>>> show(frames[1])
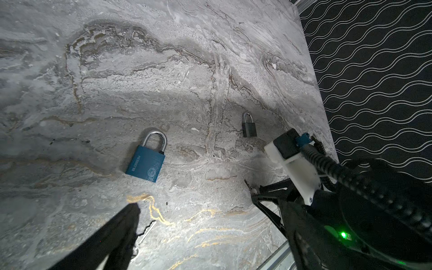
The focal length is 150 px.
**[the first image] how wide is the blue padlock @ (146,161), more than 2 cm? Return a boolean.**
True

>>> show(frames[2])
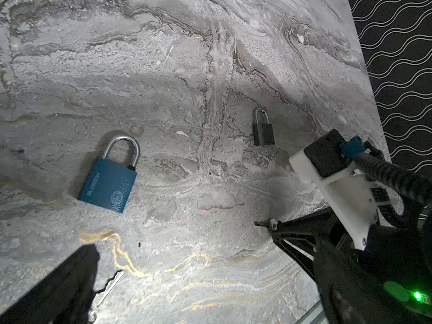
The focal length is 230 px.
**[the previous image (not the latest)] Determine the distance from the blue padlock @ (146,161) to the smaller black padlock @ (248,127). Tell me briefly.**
Around 20.5 cm.

